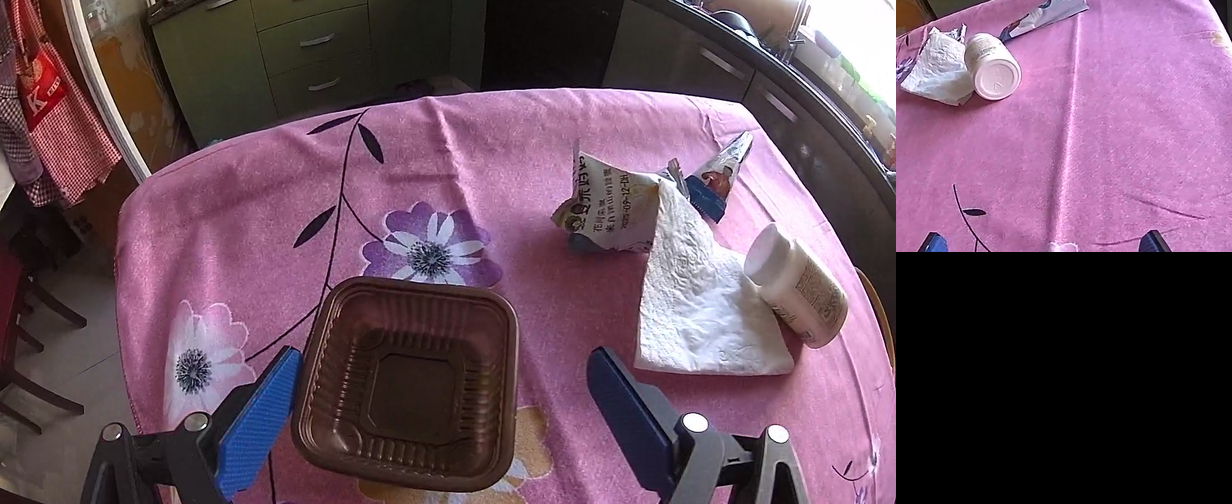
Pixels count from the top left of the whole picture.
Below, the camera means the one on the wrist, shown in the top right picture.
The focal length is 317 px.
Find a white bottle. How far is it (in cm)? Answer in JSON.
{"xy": [993, 67], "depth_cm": 27.5}
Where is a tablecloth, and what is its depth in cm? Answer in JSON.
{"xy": [1082, 138], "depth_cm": 23.2}
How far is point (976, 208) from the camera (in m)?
0.224
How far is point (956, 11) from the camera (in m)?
1.660
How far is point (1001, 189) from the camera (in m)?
0.227
